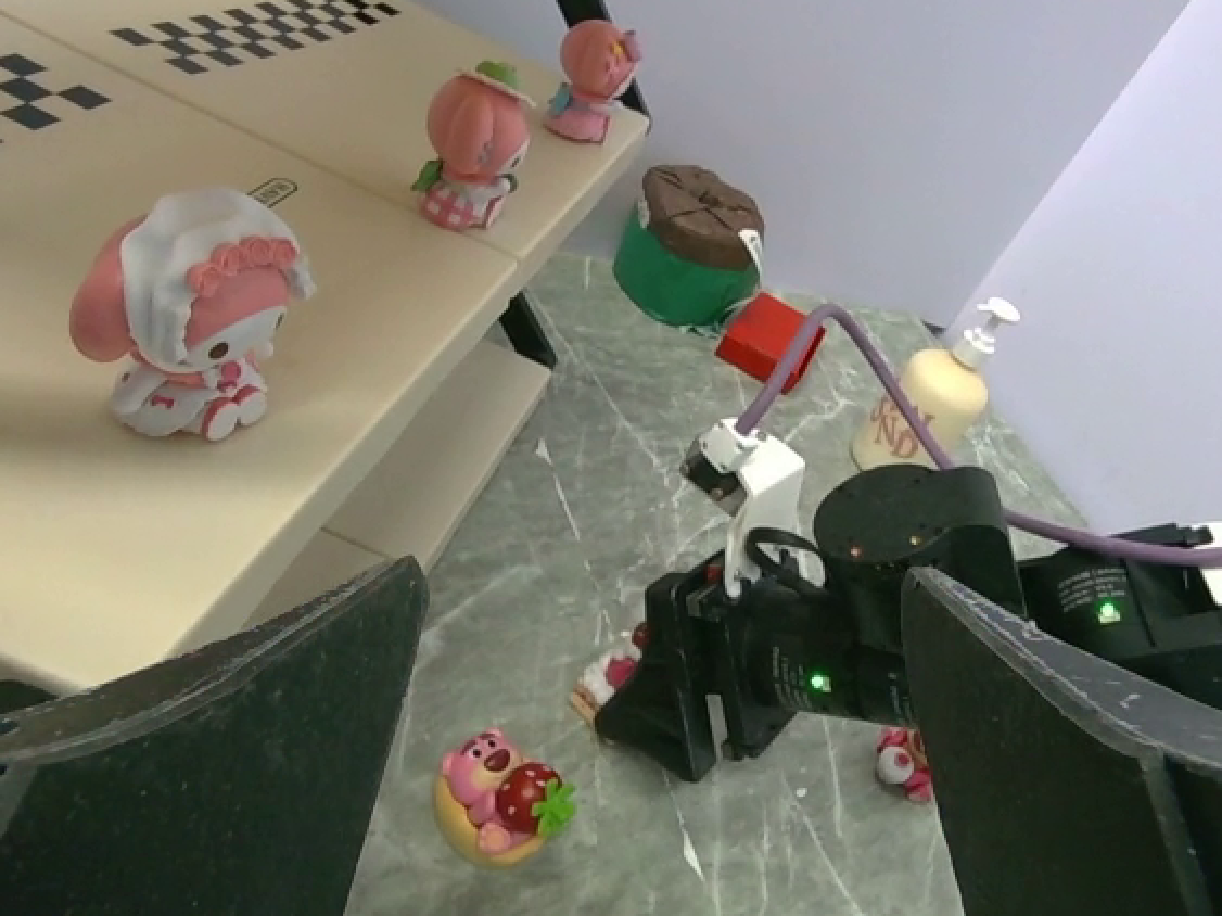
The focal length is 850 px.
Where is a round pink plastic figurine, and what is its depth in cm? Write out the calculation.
Location: (480, 129)
Edges: (458, 231), (491, 61)
Size in pixels = √((491 - 458)² + (231 - 61)²) = 173 px
Actual size ≈ 6.5 cm
Distance = focal length · actual size / size in pixels = 850 · 6.5 / 173 = 31.9 cm
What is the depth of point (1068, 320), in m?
0.985
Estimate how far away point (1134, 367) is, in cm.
91.6
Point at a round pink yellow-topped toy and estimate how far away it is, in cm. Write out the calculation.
Location: (504, 802)
Edges: (452, 751), (539, 848)
Size in pixels = √((539 - 452)² + (848 - 751)²) = 130 px
Actual size ≈ 6.1 cm
Distance = focal length · actual size / size in pixels = 850 · 6.1 / 130 = 39.9 cm
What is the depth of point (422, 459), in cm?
53.5
